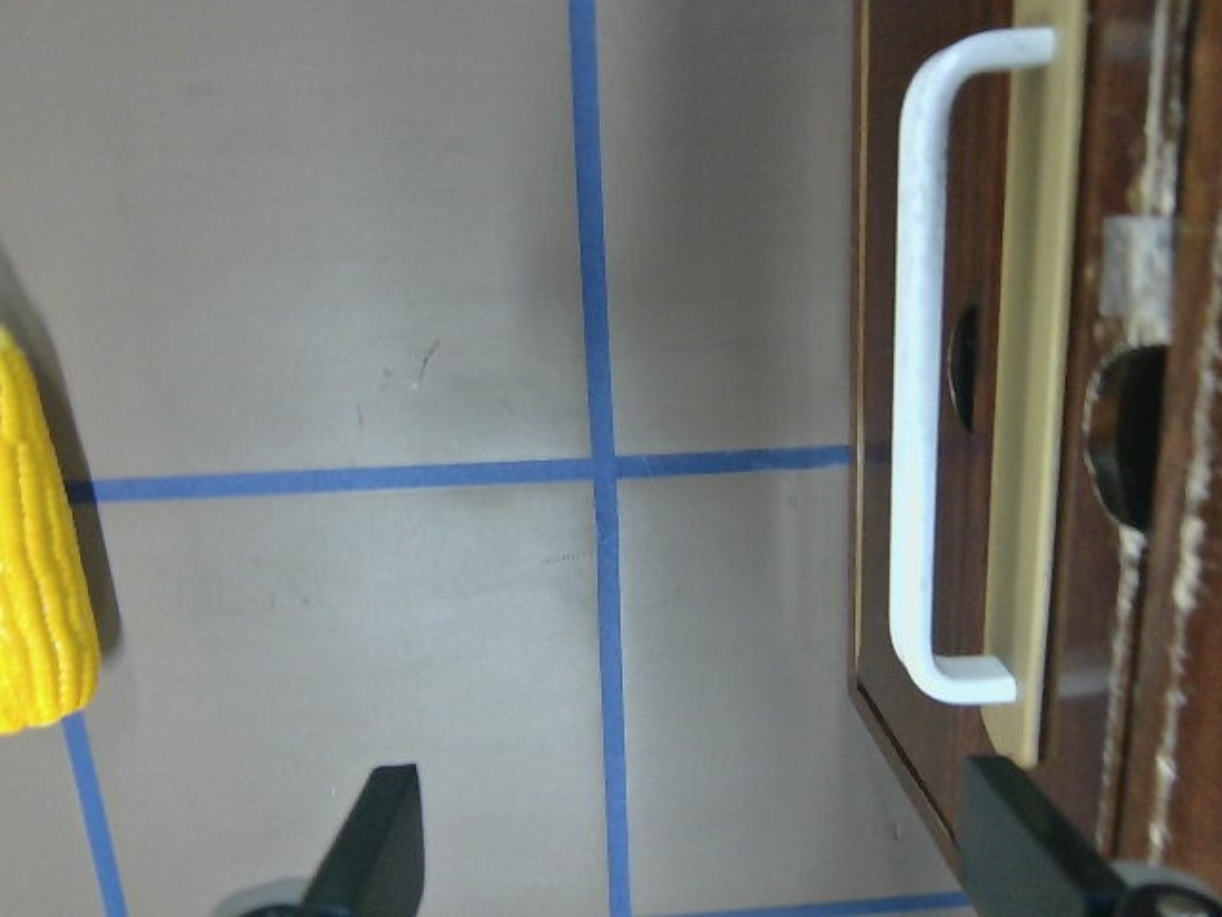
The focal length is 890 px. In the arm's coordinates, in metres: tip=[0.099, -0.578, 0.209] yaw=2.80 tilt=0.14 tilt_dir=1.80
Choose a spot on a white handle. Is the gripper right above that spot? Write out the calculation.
White handle: pixel (921, 383)
Going straight down, the gripper lands at: (606, 473)
Offset right in the image ≈ 0.070 m
Offset up in the image ≈ 0.060 m
Image right, in the arm's axes = (cos(yaw), sin(yaw)) = (cos(2.80), sin(2.80)) = (-0.942, 0.335)
Image up, in the arm's axes = (-sin(yaw), cos(yaw)) = (-0.335, -0.942)
Move = offset right * image right + offset up * image up = 0.070 * (-0.942, 0.335) + 0.060 * (-0.335, -0.942) = (-0.086, -0.033) m
New position = tip + move = (0.099, -0.578) + (-0.086, -0.033) = (0.013, -0.611) m
Length of the move = sqrt((-0.086)^2 + (-0.033)^2) = 0.092 m
Lined up (within 0.02 m)? 0.092 >= 0.02, so no
